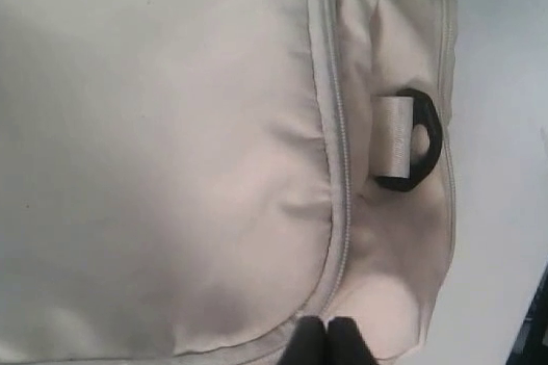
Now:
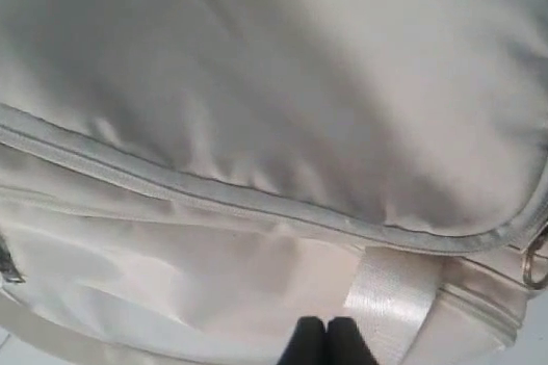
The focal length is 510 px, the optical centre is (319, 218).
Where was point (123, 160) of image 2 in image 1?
out of view
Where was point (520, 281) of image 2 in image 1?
hidden
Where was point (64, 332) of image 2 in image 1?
out of view
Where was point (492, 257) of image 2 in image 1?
hidden
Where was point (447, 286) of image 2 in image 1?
out of view
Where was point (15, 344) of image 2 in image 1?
out of view
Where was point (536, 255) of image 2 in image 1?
hidden
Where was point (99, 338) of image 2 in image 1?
out of view
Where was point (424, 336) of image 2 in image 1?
out of view
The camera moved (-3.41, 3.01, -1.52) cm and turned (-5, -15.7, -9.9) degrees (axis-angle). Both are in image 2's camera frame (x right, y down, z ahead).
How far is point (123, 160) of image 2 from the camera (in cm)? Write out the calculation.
Same point in image 1: out of view, so can't triangulate
Estimated depth ≈ 17.4 cm
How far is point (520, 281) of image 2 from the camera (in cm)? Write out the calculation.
Same point in image 1: hidden, so can't triangulate
Estimated depth ≈ 24.7 cm
